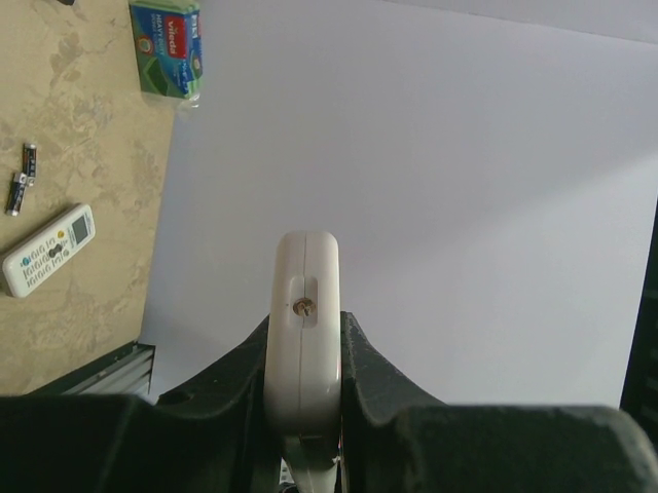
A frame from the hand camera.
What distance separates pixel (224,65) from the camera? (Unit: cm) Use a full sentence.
The camera sees pixel (224,65) at a depth of 76.6cm.
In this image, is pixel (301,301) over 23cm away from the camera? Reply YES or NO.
NO
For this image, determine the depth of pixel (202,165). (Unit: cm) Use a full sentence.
From the viewpoint of this photo, pixel (202,165) is 76.5cm away.
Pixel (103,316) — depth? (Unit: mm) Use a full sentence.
Pixel (103,316) has a depth from the camera of 596mm.
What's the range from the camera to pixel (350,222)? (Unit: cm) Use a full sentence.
The estimated depth of pixel (350,222) from the camera is 76.8cm.
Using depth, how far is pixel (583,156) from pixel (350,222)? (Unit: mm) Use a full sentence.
In the real scene, pixel (583,156) and pixel (350,222) are separated by 465mm, point to point.
